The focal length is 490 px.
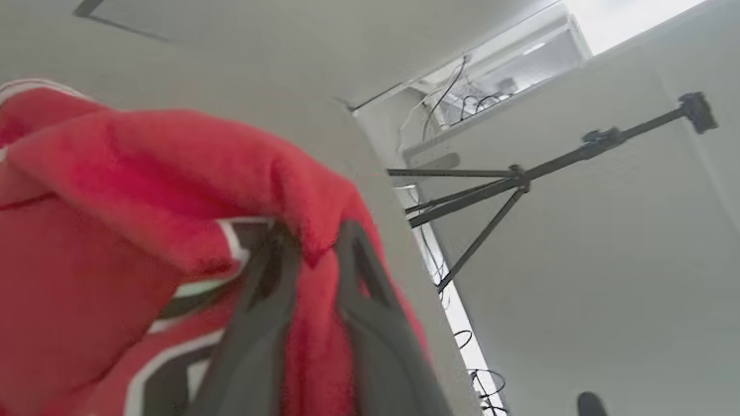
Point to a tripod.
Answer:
[521, 179]

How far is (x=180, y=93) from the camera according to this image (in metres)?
0.292

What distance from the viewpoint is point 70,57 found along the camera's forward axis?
0.748 feet

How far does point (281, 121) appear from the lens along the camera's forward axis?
0.390 m

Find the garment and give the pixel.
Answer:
(87, 247)

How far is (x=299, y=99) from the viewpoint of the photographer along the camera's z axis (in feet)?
1.427

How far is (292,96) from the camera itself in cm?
42.5

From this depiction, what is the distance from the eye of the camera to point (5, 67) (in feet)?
0.633

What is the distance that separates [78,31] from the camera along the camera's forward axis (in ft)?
0.788

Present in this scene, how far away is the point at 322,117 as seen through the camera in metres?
0.460
